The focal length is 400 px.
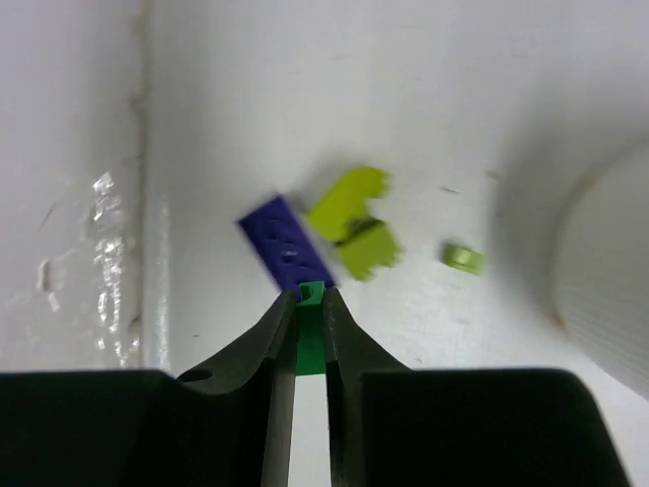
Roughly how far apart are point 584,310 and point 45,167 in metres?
0.305

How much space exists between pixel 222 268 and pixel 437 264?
0.131 metres

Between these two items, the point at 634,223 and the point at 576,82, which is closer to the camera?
the point at 634,223

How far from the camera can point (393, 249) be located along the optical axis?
21.3 cm

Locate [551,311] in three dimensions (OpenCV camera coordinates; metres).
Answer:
(0.143, 0.042, 0.253)

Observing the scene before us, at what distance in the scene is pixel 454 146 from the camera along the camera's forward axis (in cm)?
23.7

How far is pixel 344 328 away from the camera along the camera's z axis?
102 mm

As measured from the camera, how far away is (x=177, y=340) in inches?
9.69

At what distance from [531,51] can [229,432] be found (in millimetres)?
262

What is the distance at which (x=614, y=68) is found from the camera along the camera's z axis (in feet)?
0.767

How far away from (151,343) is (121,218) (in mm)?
78

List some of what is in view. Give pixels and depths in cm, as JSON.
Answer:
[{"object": "purple brick", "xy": [282, 247], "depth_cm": 23.1}, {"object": "green brick", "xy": [310, 340], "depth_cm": 13.6}, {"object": "bench", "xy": [304, 101], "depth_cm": 23.0}]

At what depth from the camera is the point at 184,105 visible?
228 mm

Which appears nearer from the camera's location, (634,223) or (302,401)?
(634,223)

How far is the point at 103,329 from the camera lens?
0.790 feet

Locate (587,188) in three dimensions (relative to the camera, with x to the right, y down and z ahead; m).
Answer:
(0.149, -0.033, 0.226)

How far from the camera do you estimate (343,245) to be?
213 millimetres
